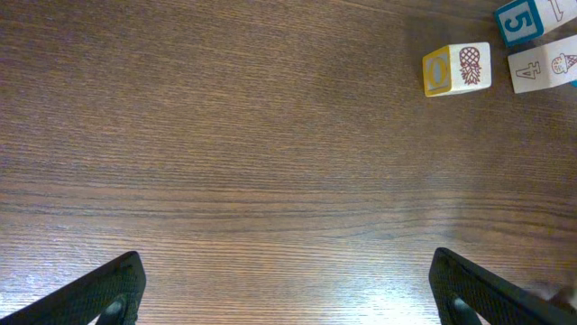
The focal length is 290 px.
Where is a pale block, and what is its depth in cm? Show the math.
Location: (457, 64)
Edge pixels: (455, 44), (459, 93)
Apparent size = √((459 - 455)² + (93 - 44)²) = 49 px
True size ≈ 3.2 cm
Distance = focal length × true size / apparent size = 290 × 3.2 / 49 = 18.9 cm
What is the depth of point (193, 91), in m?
0.197
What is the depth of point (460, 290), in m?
0.079
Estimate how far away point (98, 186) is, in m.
0.192
